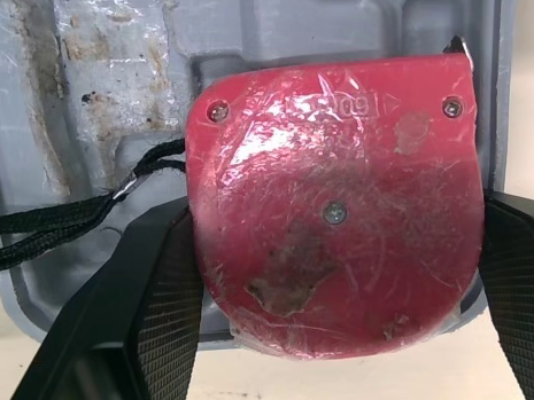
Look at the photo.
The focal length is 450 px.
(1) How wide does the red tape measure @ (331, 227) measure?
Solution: Approx. 6 cm.
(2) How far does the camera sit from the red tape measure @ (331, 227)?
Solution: Approx. 9 cm.
